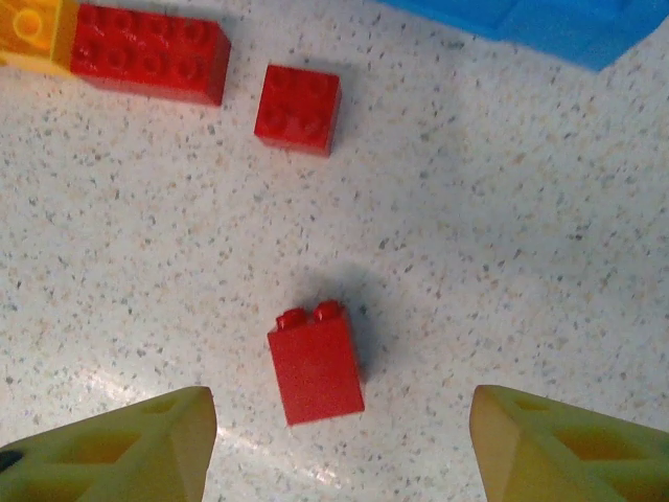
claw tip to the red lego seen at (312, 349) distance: 7 cm
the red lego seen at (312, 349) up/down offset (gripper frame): 3 cm down
